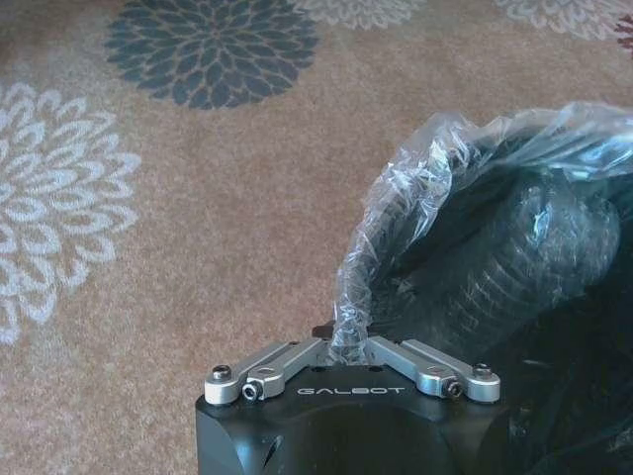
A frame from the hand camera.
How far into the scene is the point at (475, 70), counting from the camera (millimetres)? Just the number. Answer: 728
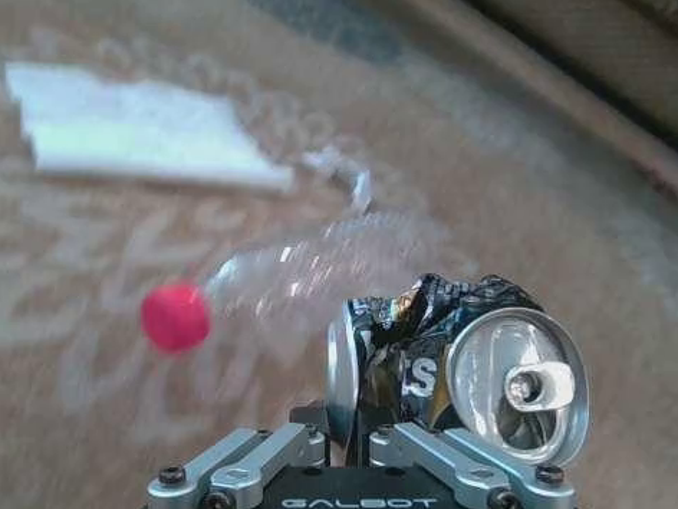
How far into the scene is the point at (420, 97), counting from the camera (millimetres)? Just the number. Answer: 839
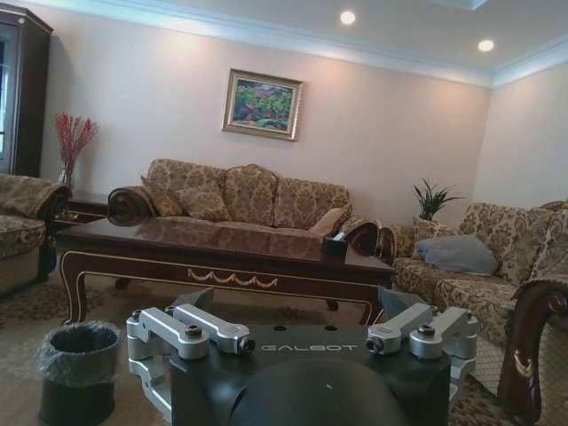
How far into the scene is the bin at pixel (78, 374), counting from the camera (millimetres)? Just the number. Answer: 1066
